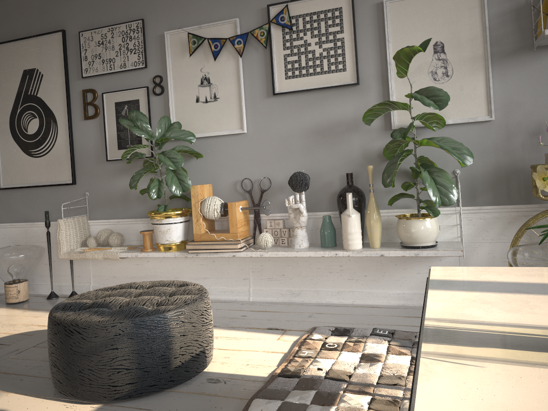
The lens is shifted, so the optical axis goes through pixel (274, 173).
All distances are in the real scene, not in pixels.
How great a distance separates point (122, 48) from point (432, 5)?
223cm

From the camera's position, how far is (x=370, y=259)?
3014 mm

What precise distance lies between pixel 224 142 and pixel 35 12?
2.03 metres

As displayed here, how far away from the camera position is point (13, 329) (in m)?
2.97

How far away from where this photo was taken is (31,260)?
360 centimetres

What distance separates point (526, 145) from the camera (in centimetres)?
270

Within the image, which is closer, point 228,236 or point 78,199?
point 228,236

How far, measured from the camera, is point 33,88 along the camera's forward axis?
3880 mm

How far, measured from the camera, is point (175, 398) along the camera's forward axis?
6.23 feet

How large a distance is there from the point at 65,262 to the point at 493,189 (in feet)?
10.6

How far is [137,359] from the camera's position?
1.87 m

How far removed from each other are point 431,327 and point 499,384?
0.29 m

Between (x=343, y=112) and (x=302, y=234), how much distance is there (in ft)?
2.71

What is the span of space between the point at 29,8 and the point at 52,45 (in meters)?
0.42

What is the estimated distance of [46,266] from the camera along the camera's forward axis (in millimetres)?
3911

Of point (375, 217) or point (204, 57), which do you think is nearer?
point (375, 217)

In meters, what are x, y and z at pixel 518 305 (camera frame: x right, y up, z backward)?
(0.60, -0.33, -1.17)

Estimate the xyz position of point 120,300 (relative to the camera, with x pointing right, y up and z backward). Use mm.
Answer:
(-696, -576, -2141)

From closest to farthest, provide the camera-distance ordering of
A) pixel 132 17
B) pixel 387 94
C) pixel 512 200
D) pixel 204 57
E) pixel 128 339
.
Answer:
pixel 128 339
pixel 512 200
pixel 387 94
pixel 204 57
pixel 132 17

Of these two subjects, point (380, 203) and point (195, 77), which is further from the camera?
point (195, 77)

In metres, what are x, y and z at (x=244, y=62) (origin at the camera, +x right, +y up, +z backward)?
(-0.20, 0.77, -3.27)

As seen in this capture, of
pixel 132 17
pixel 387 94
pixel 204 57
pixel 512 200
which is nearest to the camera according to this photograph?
pixel 512 200

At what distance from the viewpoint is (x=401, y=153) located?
107 inches
